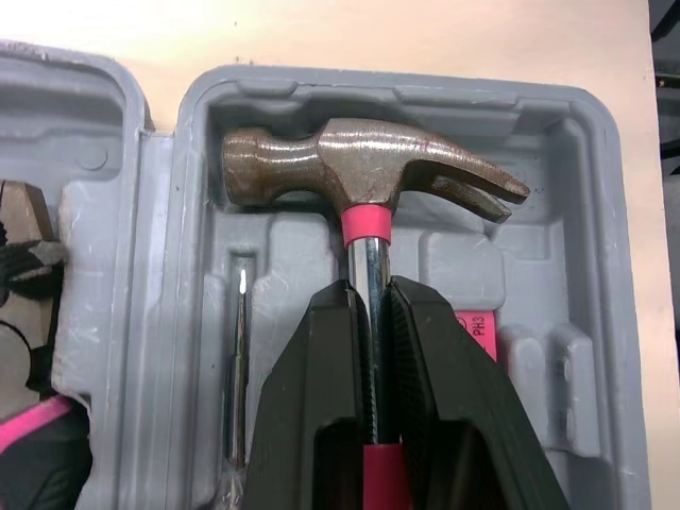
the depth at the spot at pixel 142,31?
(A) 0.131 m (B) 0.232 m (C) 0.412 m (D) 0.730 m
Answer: A
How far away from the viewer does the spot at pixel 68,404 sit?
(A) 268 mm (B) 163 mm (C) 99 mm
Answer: C
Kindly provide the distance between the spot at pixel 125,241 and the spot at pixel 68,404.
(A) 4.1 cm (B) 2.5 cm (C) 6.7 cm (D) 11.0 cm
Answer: A
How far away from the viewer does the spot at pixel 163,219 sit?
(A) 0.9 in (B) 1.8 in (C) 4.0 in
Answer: C
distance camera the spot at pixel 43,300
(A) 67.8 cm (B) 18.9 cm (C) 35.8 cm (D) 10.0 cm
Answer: D
